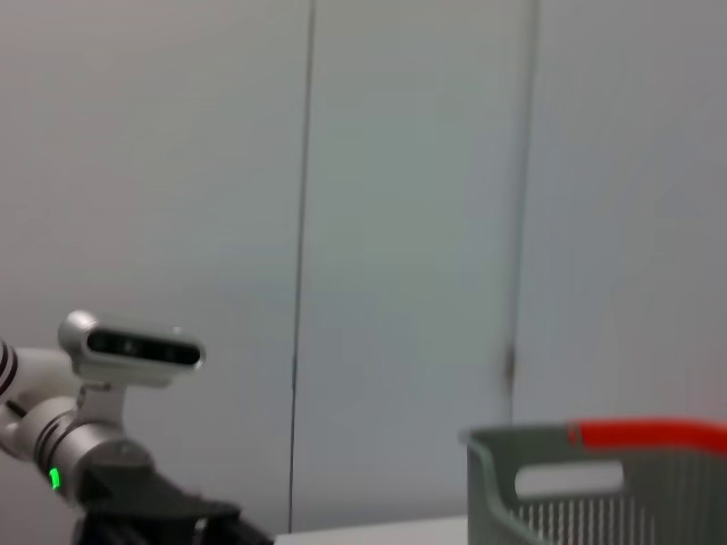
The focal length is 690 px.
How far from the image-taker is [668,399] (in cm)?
71.8

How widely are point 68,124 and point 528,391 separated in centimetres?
65.9

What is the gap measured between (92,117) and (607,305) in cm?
63.5

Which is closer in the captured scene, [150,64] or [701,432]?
[701,432]

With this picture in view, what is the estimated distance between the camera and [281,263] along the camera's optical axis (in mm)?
862

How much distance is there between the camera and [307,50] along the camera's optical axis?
0.843 metres

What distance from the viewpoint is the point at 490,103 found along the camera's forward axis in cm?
89.3

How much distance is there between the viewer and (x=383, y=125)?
869mm

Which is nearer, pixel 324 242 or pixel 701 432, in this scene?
pixel 701 432

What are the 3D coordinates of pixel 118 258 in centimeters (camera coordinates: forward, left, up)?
(82.6, 30.0, 2.1)

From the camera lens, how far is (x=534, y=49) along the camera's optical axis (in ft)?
2.955

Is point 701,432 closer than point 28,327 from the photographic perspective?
Yes

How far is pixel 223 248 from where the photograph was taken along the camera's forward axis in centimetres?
84.7

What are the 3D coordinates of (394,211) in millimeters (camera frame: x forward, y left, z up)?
(883, -31, 83)

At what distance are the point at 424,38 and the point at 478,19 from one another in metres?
0.076

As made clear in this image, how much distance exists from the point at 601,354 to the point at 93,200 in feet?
2.036

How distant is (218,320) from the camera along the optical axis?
0.854 m

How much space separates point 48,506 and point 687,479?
2.333 feet

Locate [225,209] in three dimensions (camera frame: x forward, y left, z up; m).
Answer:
(0.843, 0.178, 0.082)

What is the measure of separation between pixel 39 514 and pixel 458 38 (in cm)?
78.1

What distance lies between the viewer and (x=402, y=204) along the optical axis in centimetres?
88.4
